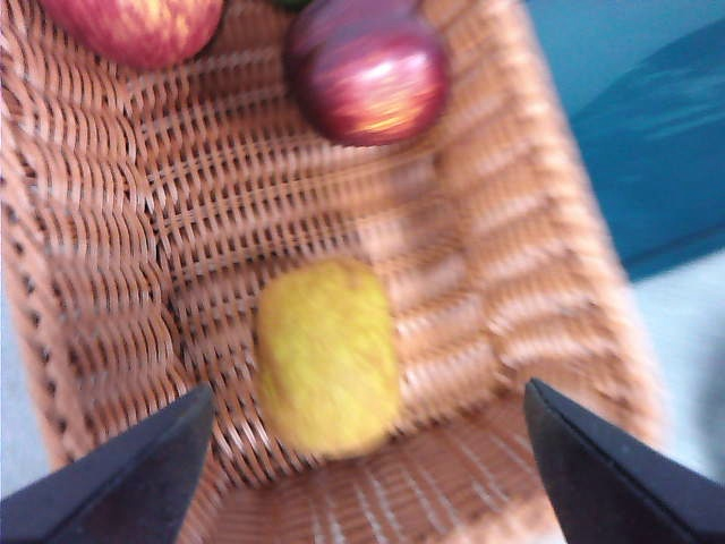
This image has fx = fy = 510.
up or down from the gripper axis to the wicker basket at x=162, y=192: up
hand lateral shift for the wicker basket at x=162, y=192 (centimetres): left: 9.1
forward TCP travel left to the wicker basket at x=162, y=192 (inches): 4.6
